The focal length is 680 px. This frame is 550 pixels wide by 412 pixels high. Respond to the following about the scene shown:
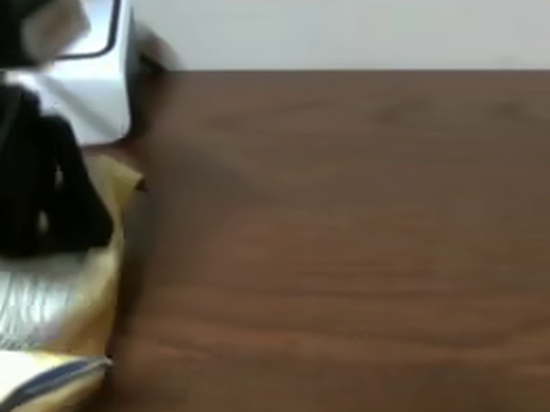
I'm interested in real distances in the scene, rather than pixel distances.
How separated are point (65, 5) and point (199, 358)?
17.5 centimetres

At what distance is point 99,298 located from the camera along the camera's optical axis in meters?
0.319

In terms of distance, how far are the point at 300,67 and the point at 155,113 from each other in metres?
0.138

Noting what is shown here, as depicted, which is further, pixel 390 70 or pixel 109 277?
pixel 390 70

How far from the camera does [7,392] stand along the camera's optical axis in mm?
263

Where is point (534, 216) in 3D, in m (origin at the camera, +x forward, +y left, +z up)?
(0.397, -0.152, -0.006)

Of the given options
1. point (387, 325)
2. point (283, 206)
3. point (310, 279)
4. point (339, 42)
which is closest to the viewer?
point (387, 325)

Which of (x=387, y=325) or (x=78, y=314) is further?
(x=387, y=325)

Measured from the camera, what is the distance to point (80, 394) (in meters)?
0.285

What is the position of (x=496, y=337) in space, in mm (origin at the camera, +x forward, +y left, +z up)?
(321, -105, -62)

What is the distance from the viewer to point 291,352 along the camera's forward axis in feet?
1.064

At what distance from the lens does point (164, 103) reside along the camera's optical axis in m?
0.562

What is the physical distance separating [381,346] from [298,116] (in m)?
0.247

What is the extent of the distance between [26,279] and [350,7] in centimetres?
36.0

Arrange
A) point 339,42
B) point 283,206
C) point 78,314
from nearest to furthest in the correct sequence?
1. point 78,314
2. point 283,206
3. point 339,42

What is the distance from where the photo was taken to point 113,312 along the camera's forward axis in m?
0.339

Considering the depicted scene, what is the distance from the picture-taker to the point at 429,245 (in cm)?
38.2

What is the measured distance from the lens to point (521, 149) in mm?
461

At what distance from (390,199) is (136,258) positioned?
157 mm

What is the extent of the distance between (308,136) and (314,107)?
47 millimetres

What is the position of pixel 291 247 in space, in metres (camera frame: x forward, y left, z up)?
(0.390, -0.010, -0.024)

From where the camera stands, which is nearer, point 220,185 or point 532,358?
point 532,358

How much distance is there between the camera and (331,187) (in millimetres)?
439
